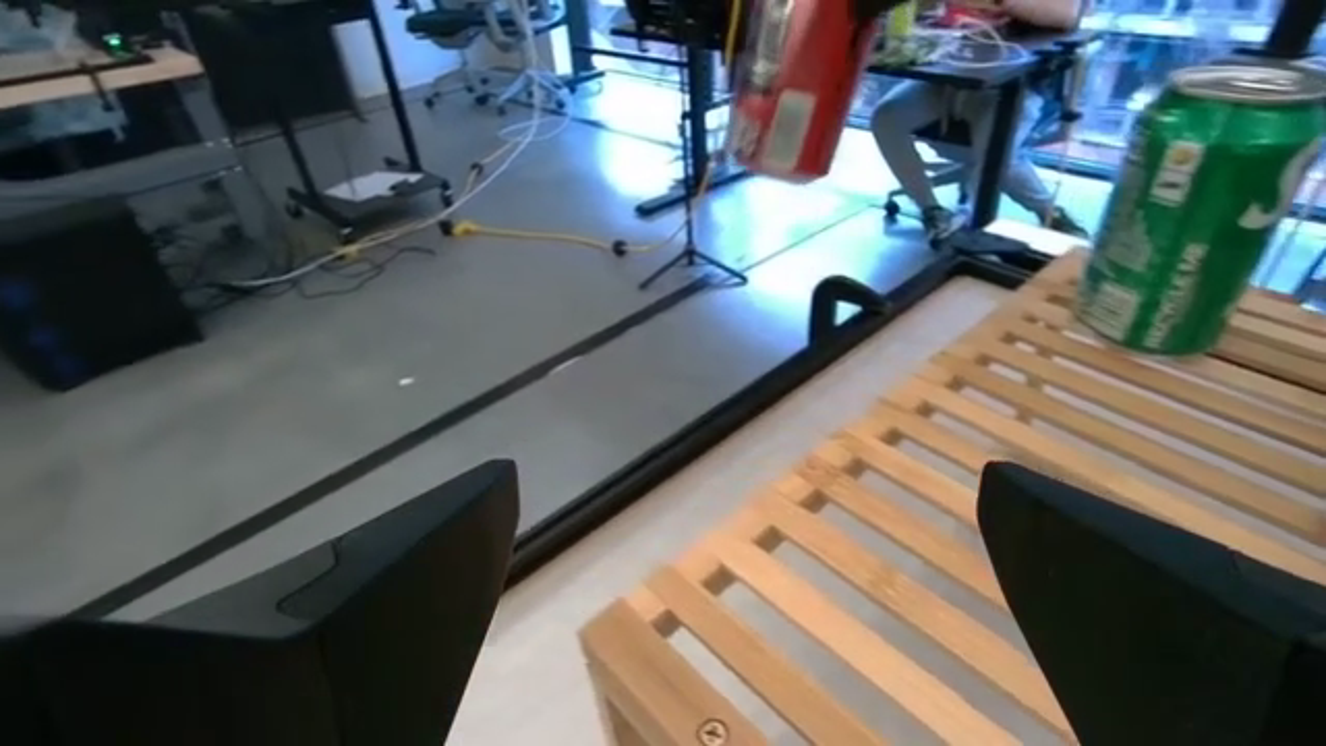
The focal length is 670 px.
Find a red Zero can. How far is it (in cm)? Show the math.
Location: (809, 40)
Endpoints: (739, 71), (850, 98)
Size in pixels = √((850 − 739)² + (98 − 71)²) = 114 px
Real size ≈ 6.0 cm
Depth = focal length × real size / size in pixels = 670 × 6.0 / 114 = 35.3 cm
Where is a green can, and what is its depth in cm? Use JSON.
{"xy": [1231, 127], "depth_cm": 26.5}
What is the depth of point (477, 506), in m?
0.091
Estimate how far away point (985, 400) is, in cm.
31.8
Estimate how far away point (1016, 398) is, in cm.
30.9
